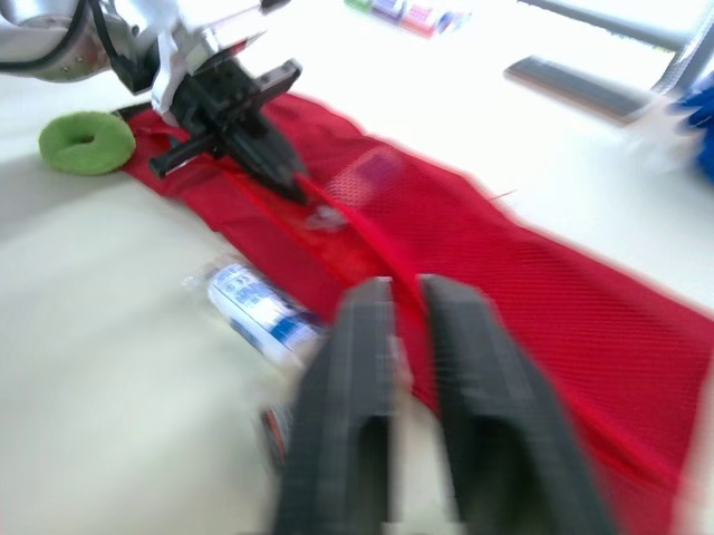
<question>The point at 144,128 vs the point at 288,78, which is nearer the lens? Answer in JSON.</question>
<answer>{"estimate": "point at 288,78"}</answer>
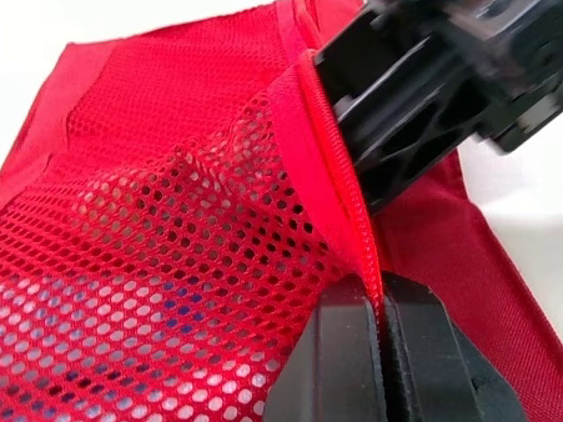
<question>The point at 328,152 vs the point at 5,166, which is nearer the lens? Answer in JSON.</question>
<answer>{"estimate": "point at 328,152"}</answer>
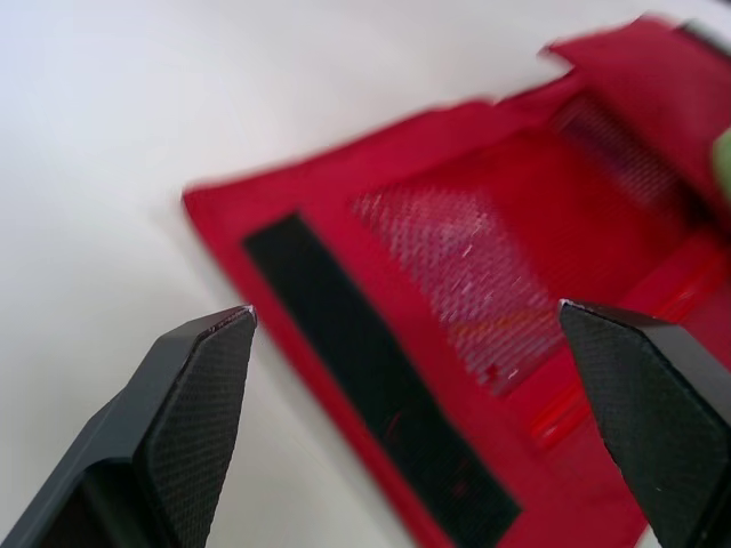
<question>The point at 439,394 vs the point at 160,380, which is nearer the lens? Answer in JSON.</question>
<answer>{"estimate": "point at 160,380"}</answer>
